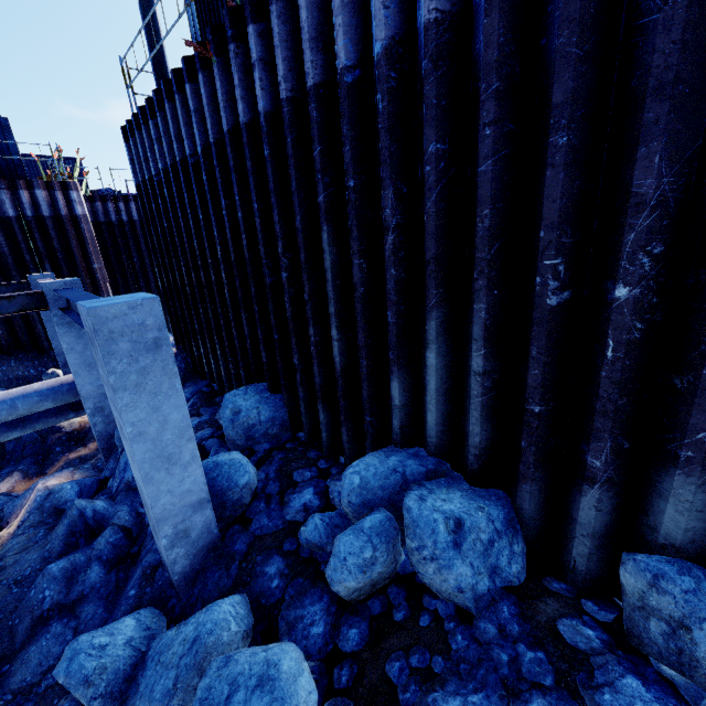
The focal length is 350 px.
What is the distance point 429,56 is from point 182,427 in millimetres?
4188

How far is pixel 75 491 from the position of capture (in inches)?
273

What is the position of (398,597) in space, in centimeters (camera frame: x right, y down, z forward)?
(43, 230, 333)

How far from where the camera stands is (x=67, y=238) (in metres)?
14.2

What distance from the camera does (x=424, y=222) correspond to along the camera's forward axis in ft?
10.7

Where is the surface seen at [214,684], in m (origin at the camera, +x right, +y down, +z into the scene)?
(-1.04, 2.48, 2.64)

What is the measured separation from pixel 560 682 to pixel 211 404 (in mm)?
7388

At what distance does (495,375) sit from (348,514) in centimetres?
230

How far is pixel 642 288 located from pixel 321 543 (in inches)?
150

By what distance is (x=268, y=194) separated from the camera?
5.04m

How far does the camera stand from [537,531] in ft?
11.0

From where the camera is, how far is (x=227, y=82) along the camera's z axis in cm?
491

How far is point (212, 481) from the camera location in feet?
16.0

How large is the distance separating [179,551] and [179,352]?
6.27m

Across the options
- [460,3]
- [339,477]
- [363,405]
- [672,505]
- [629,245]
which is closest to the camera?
[629,245]

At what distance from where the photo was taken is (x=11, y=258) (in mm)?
13109

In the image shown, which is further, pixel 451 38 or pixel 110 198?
pixel 110 198

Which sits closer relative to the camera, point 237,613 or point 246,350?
point 237,613

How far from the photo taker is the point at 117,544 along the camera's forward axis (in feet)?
18.1

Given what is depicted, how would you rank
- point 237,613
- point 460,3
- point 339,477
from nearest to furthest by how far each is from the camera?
point 460,3 → point 237,613 → point 339,477

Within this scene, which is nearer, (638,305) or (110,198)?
(638,305)

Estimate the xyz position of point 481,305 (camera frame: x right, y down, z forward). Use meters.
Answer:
(1.11, -0.41, 3.05)

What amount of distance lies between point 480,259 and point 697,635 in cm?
292
